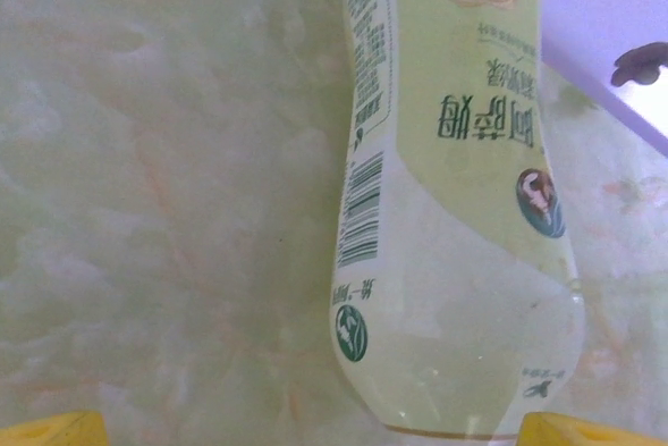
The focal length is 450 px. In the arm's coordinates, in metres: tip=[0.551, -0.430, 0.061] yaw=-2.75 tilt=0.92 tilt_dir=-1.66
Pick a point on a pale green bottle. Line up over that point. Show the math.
Pale green bottle: pixel (454, 279)
Where the gripper would land: (248, 403)
Gap right in the image ≈ 0.021 m
Gap up in the image ≈ 0.026 m
Image right, in the arm's axes = (cos(yaw), sin(yaw)) = (cos(-2.75), sin(-2.75)) = (-0.924, -0.382)
Image up, in the arm's axes = (-sin(yaw), cos(yaw)) = (0.382, -0.924)
Move = gap right * image right + gap up * image up = 0.021 * (-0.924, -0.382) + 0.026 * (0.382, -0.924) = (-0.009, -0.032) m
Goal = tip + move = (0.551, -0.430) + (-0.009, -0.032) = (0.542, -0.462) m
Distance to move = sqrt((-0.009)^2 + (-0.032)^2) = 0.033 m
Lined up before moving (within 0.02 m)? 0.033 >= 0.02, so no
